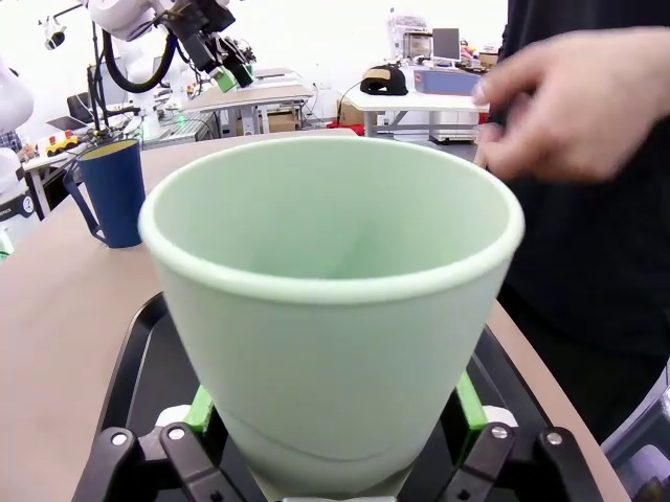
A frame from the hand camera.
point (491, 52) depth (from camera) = 139.6 in
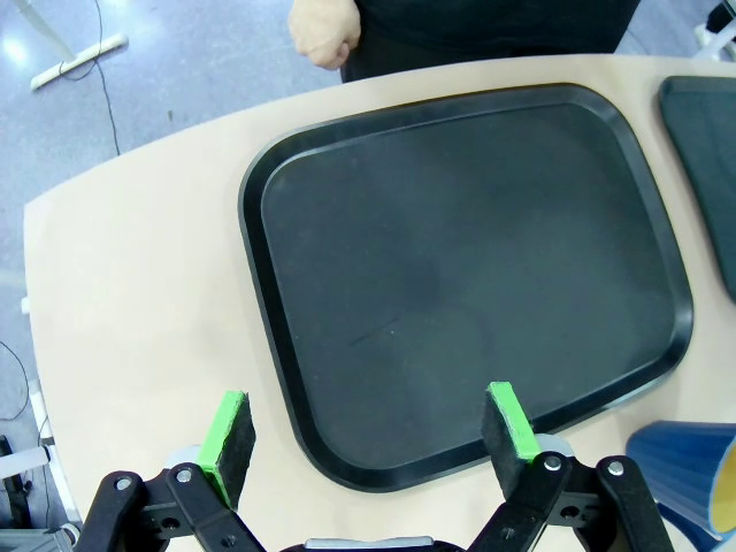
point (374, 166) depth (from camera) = 11.9 in
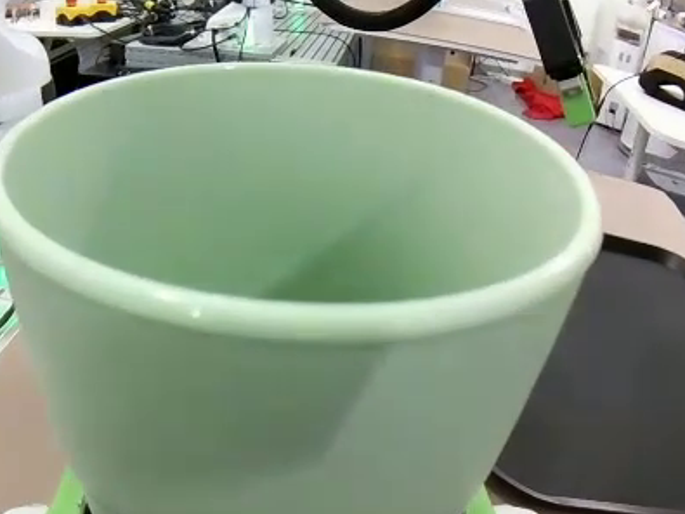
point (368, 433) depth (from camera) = 2.5 in
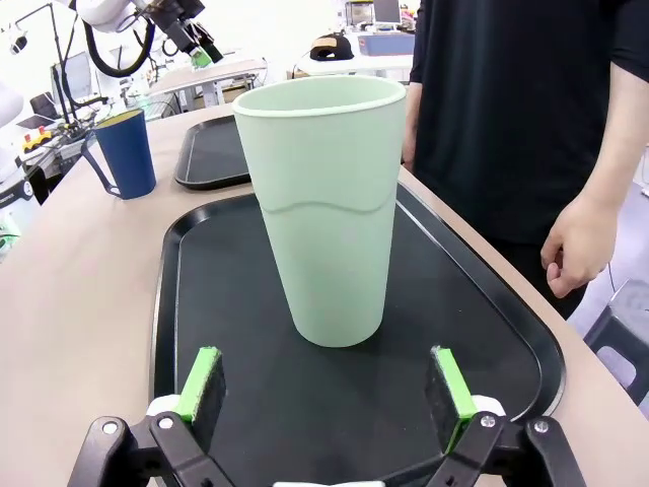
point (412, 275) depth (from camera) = 11.8 in
